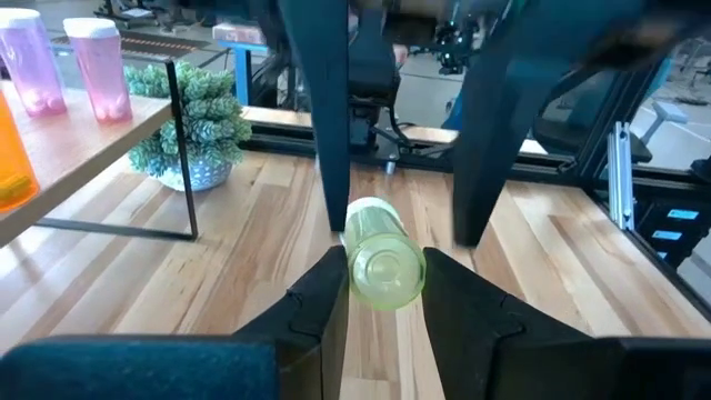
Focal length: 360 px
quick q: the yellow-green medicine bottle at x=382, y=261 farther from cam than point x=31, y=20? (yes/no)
no
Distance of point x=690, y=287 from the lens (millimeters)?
395 mm, roughly.
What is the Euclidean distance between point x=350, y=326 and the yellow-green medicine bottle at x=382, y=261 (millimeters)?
Around 225 mm, point to point.
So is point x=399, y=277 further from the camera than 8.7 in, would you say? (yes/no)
no
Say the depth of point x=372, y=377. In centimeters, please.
27.0 cm or so.
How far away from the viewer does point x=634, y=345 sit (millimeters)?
36 mm from the camera.
